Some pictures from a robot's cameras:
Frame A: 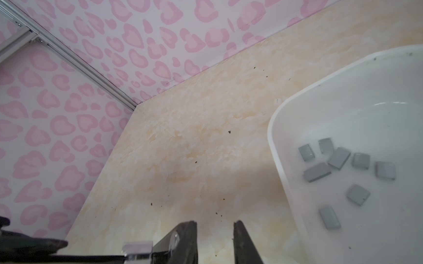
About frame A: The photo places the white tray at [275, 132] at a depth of twenty centimetres.
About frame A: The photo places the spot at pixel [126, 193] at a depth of forty-three centimetres.
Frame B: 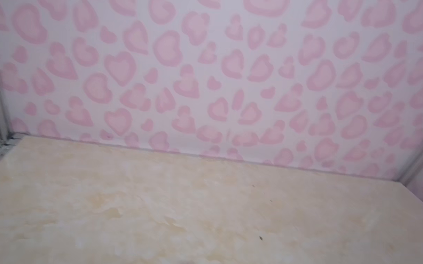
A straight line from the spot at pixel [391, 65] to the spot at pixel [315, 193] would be thirty-five centimetres long.
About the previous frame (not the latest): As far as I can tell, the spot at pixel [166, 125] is fifty centimetres from the camera.
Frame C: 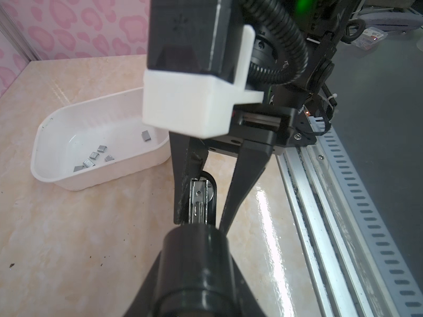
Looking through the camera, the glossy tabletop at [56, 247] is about twenty-six centimetres away.
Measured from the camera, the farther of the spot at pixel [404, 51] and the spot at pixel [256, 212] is the spot at pixel [404, 51].
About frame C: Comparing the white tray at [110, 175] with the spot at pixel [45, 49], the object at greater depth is the spot at pixel [45, 49].
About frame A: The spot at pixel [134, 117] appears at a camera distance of seventy-one centimetres.
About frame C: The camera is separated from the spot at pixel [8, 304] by twenty-two centimetres.
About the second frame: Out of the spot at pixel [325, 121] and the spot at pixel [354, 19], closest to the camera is the spot at pixel [354, 19].
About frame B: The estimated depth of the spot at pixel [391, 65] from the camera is sixty-seven centimetres.
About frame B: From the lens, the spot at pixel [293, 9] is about fifty-eight centimetres away.
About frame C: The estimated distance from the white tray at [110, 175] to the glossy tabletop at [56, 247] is thirteen centimetres.
